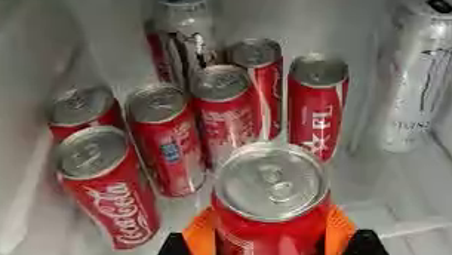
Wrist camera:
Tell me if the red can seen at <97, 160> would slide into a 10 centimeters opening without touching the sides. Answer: Yes.
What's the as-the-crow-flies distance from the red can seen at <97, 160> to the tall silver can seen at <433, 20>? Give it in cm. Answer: Estimated: 28.2 centimeters.
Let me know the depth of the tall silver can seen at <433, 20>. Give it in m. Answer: It's about 0.282 meters away.
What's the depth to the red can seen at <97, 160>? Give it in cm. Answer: The red can seen at <97, 160> sits about 25.7 centimeters away.
